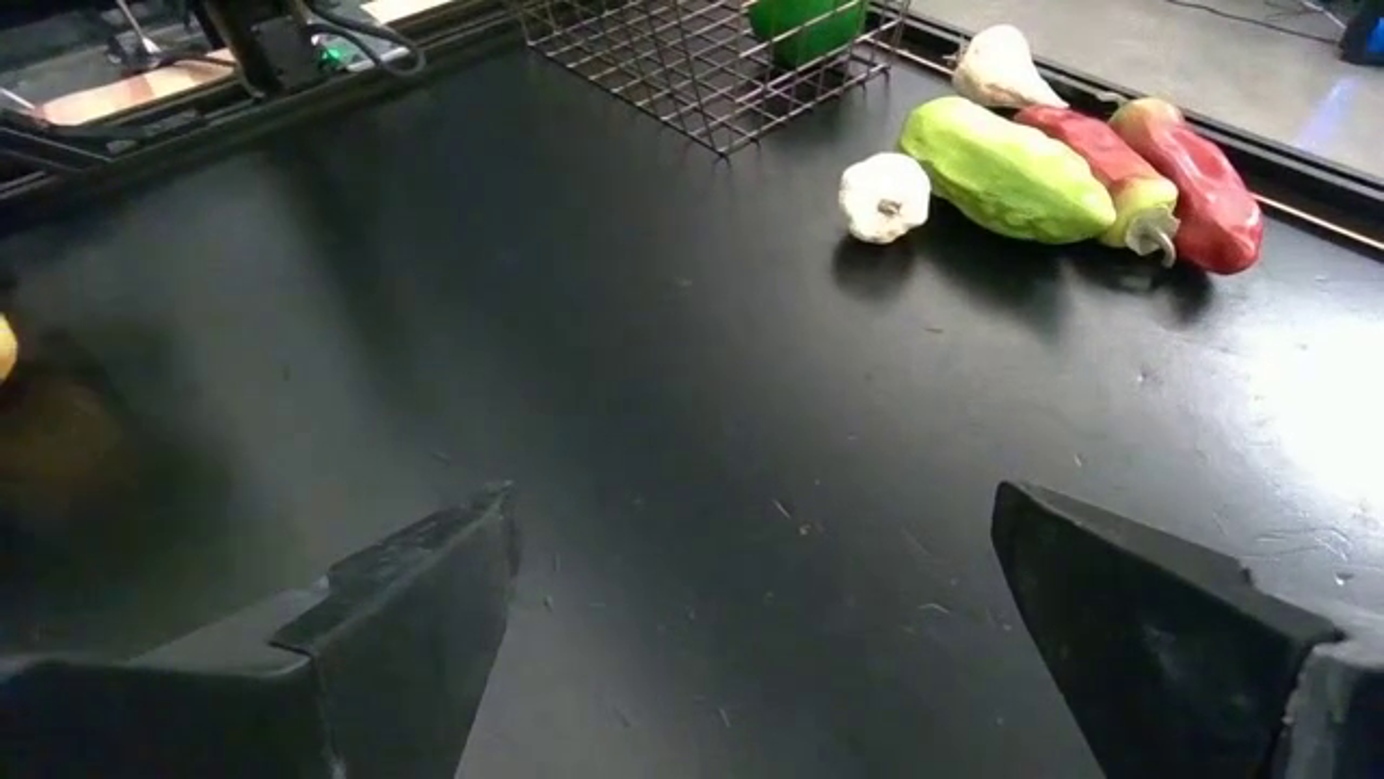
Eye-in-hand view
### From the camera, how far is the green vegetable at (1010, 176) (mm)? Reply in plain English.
From the viewpoint of this photo, the green vegetable at (1010, 176) is 338 mm away.

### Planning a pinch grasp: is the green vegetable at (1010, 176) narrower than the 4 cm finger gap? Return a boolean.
false

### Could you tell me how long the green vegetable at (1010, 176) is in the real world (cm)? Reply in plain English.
Judging from the image, the green vegetable at (1010, 176) is about 11.7 cm long.

